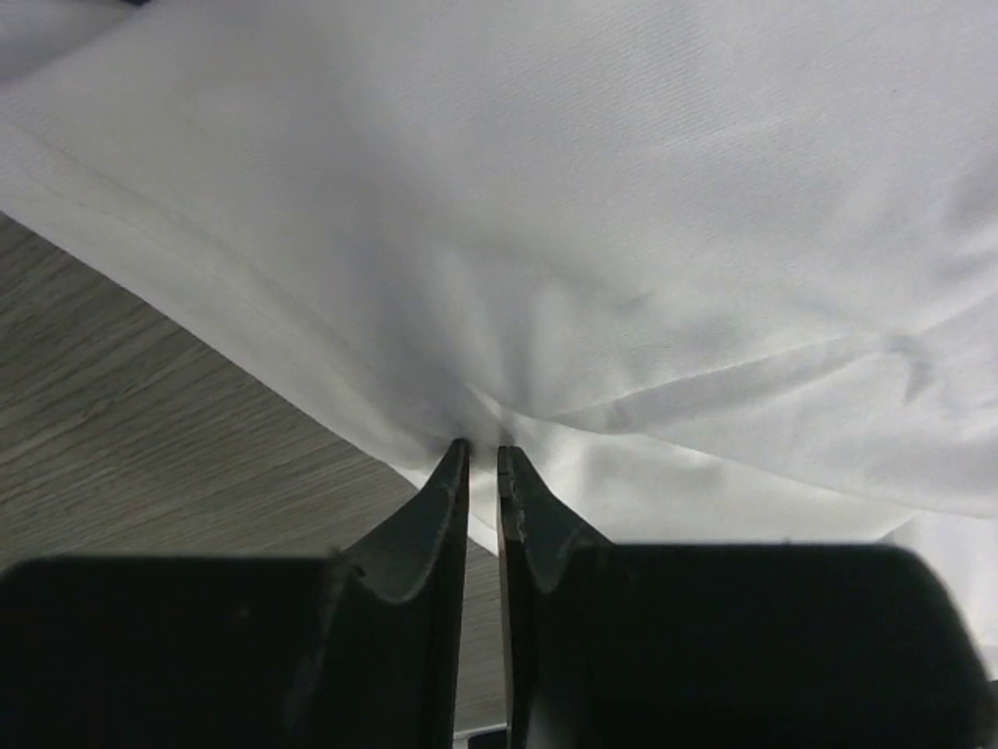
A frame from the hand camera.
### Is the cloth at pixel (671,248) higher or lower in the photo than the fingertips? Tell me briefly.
In the photo, the cloth at pixel (671,248) appears higher than the fingertips.

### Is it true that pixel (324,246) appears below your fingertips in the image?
No.

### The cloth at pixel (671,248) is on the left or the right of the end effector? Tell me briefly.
Should be right.

